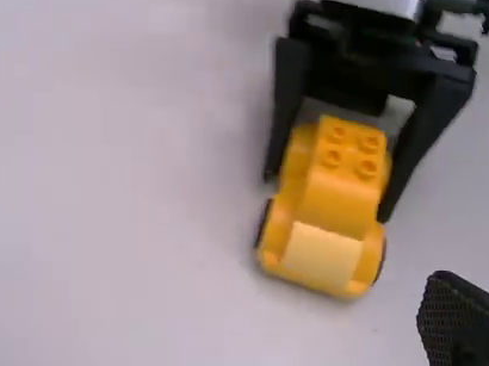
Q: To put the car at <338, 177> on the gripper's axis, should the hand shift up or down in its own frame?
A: Down
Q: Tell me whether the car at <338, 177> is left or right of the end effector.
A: Right
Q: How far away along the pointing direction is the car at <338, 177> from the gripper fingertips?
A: About 117 millimeters
